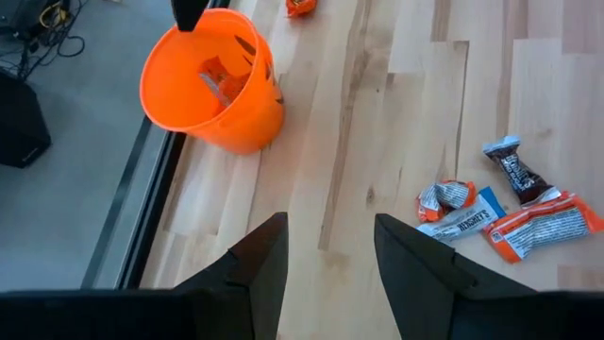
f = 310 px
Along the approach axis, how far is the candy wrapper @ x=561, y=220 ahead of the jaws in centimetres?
approx. 13.8 cm
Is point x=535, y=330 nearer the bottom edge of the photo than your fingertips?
yes
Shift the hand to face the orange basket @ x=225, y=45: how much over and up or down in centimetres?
left by 11.0 cm, then up by 7.4 cm
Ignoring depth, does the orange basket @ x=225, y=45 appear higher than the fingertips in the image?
yes
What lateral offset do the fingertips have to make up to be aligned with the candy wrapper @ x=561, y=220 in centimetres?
right by 21.3 cm
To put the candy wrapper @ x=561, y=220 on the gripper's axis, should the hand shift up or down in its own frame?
down
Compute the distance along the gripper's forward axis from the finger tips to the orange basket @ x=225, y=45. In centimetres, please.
approx. 30.9 cm
